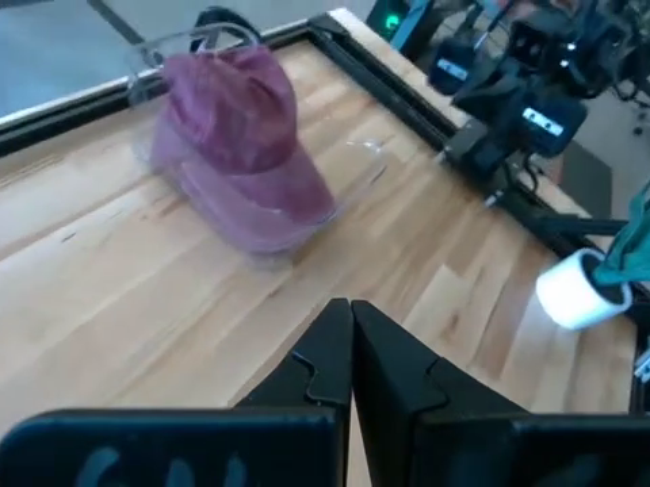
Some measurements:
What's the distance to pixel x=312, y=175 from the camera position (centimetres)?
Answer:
Close to 47.9 centimetres.
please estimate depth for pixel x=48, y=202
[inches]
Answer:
16.1 inches, roughly.
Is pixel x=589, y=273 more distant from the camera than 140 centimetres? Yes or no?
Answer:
No
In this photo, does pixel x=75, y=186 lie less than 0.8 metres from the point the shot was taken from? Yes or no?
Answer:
Yes
